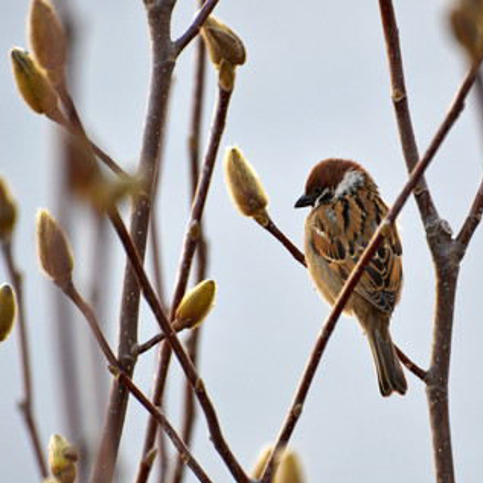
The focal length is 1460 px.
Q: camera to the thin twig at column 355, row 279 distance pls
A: 76cm.
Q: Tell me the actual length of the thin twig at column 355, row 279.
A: 24cm.
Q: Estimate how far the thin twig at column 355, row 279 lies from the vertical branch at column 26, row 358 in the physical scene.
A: 21cm.
